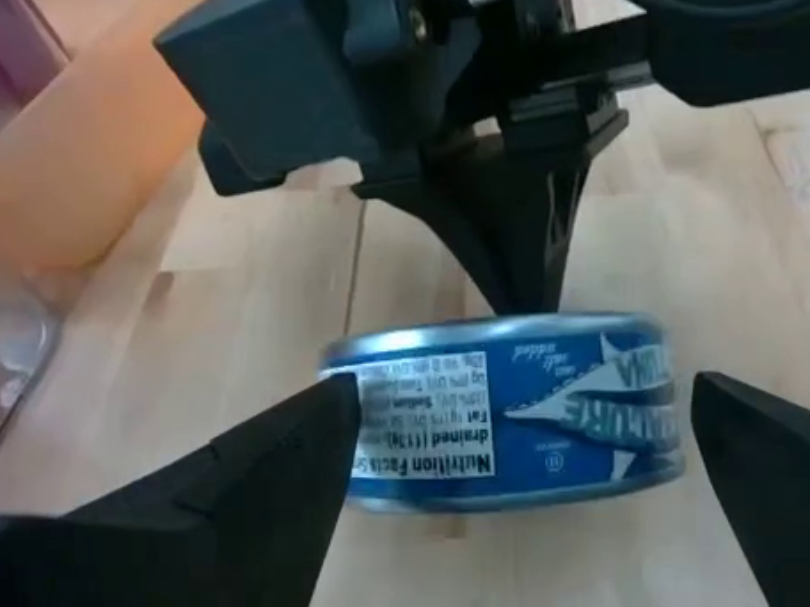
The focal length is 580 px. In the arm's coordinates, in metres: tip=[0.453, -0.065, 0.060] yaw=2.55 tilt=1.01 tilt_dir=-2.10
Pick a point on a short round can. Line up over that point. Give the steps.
Short round can: at (517, 430)
Spot straight below the gripper: (530, 393)
Error right in the picture ≈ -0.003 m
Error up in the picture ≈ -0.010 m
Picture right, in the arm's axes = (cos(yaw), sin(yaw)) = (cos(2.55), sin(2.55)) = (-0.830, 0.558)
Picture up, in the arm's axes = (-sin(yaw), cos(yaw)) = (-0.558, -0.830)
Move = error right × picture right + error up × picture up = -0.003 × (-0.830, 0.558) + (-0.010) × (-0.558, -0.830) = (0.008, 0.007) m
Goal = tip + move = (0.453, -0.065) + (0.008, 0.007) = (0.461, -0.058) m
Length of the move = √(0.008² + 0.007²) = 0.011 m
Lined up to begin with (within 0.02 m)? 0.011 < 0.02, so yes
